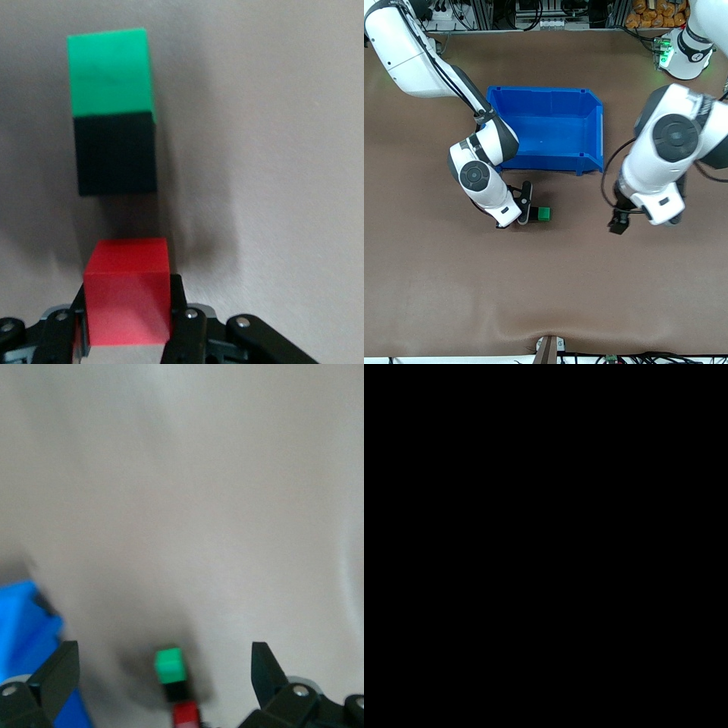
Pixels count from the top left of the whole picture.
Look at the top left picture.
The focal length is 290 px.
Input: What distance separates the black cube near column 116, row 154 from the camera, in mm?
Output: About 126 millimetres from the camera.
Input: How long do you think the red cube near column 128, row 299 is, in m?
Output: About 0.050 metres.
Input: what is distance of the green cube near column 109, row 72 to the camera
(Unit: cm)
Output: Approximately 12.5 centimetres.
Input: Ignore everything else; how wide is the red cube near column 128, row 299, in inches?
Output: Around 1.4 inches across.
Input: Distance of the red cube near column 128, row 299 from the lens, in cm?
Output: It's roughly 12.0 centimetres from the lens.
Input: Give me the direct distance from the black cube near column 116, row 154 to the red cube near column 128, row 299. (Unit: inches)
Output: About 2.4 inches, straight-line.
